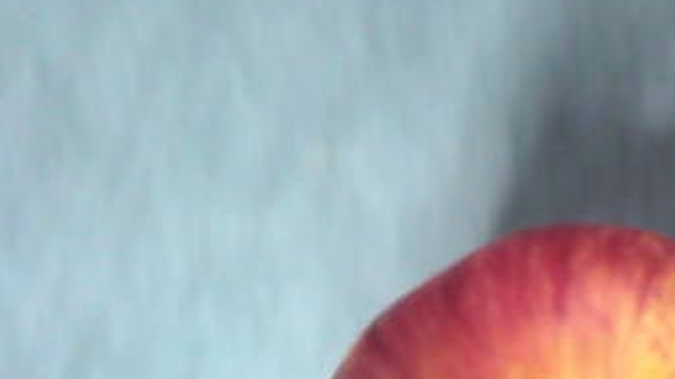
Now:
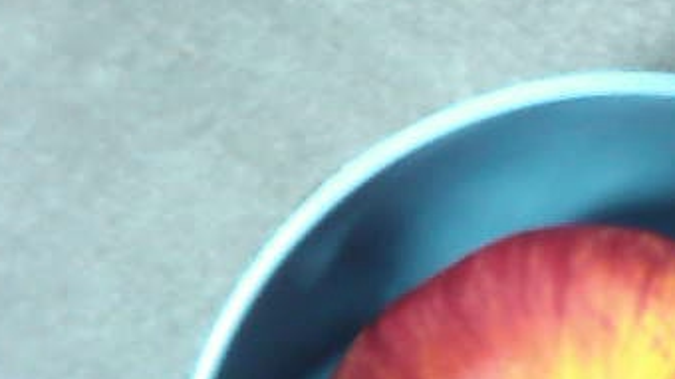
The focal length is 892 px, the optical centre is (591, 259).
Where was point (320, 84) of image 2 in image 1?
out of view
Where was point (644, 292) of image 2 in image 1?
moved
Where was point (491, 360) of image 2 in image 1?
moved
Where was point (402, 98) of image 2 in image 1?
out of view
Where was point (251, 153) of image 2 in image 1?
out of view
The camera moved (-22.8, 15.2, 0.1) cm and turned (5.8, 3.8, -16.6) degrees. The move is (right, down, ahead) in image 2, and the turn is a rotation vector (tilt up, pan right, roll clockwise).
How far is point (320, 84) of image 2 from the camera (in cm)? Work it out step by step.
Same point in image 1: out of view, so can't triangulate
Estimated depth ≈ 17.6 cm
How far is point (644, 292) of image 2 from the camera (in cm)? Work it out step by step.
Same point in image 1: it moved, so can't triangulate
Estimated depth ≈ 10.0 cm
